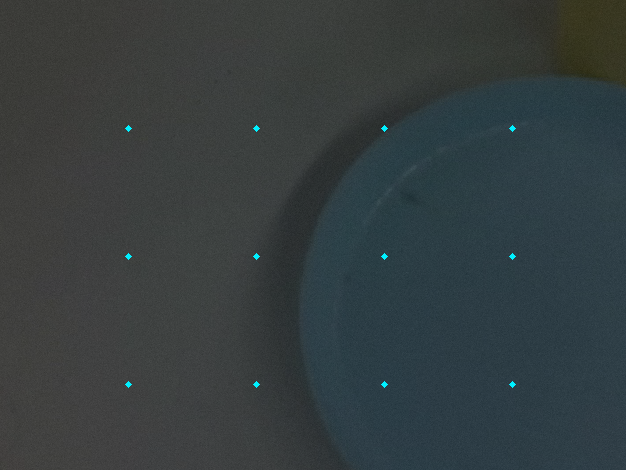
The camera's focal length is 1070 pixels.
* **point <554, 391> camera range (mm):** 384
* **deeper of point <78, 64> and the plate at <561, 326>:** point <78, 64>
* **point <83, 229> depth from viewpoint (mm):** 435
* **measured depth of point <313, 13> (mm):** 470
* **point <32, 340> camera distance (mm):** 417
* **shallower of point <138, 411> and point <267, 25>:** point <138, 411>
